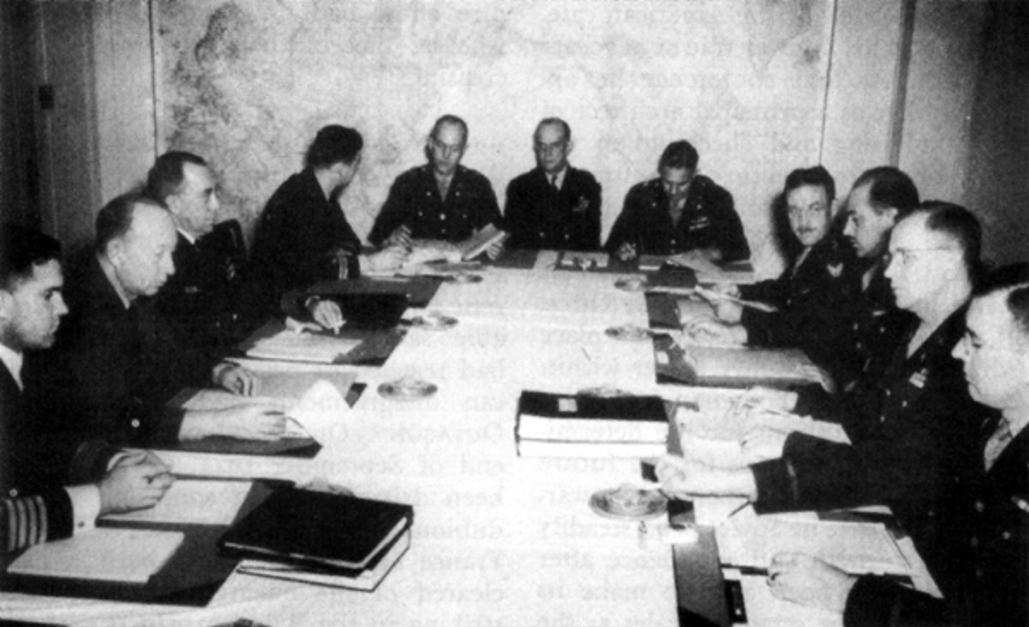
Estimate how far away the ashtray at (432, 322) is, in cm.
280.7
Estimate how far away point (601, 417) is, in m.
1.824
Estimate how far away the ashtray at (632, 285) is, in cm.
343.9
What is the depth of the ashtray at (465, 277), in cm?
352.0
